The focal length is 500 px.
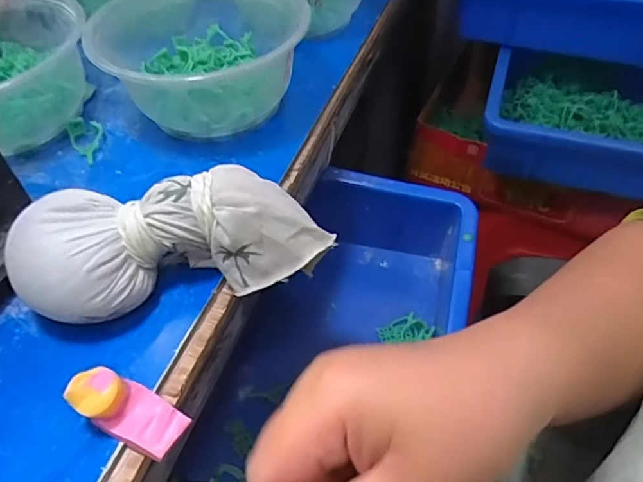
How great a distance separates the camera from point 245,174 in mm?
252

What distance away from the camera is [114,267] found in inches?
8.69

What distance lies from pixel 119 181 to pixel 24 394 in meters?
0.14

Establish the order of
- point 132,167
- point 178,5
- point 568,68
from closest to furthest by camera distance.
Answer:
point 132,167, point 178,5, point 568,68

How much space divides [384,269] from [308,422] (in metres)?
0.28

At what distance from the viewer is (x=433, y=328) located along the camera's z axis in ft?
1.27

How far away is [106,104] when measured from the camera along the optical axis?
35.7 centimetres

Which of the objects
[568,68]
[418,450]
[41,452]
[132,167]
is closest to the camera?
[418,450]

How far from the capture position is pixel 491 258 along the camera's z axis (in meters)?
0.72

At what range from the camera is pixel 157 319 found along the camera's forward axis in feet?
0.79

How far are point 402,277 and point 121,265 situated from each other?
0.26 m

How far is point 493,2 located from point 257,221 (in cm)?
45.9

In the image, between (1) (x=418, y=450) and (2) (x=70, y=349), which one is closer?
(1) (x=418, y=450)

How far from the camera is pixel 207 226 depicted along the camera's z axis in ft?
0.77

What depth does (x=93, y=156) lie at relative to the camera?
12.55 inches

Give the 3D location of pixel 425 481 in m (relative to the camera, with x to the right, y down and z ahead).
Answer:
(0.034, 0.079, 0.163)

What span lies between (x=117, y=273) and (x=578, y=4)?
1.737 ft

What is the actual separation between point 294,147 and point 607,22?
0.41m

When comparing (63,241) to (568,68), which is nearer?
(63,241)

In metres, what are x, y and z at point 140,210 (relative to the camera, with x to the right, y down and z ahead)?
(-0.083, -0.014, 0.230)

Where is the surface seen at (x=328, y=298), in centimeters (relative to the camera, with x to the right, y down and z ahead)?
(0.6, 4.8, 40.9)

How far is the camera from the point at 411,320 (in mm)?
392

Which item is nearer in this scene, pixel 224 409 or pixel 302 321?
pixel 224 409
